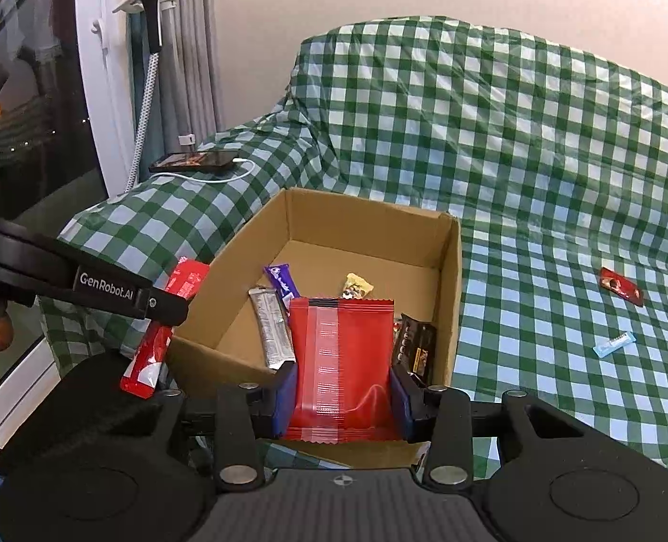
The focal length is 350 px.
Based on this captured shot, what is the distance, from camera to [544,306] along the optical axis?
52.6 centimetres

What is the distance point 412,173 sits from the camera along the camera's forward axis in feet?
2.485

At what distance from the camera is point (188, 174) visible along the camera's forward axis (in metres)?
0.546

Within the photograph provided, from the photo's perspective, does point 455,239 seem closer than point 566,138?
Yes

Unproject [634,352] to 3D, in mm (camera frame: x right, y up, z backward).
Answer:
(502, -128, -430)

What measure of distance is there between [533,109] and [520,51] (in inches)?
5.21

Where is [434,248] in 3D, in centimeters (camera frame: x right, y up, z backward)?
(15.6, 3.6, -54.4)

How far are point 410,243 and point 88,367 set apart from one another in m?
0.492

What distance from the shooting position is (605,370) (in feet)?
1.353

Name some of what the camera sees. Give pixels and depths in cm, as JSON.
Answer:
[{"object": "red wrapper", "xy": [620, 286], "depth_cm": 54.5}, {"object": "wide red pouch", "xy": [341, 359], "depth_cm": 12.7}]

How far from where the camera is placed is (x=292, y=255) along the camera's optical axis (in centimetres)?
58.4

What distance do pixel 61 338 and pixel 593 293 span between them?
0.856 meters

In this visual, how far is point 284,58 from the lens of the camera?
89.2 centimetres

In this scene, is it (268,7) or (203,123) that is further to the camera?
(203,123)

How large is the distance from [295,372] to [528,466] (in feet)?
0.275

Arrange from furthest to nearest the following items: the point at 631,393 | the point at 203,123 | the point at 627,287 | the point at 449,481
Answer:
the point at 203,123
the point at 627,287
the point at 631,393
the point at 449,481

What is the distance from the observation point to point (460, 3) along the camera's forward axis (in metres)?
0.648

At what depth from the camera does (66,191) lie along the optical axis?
104.0cm
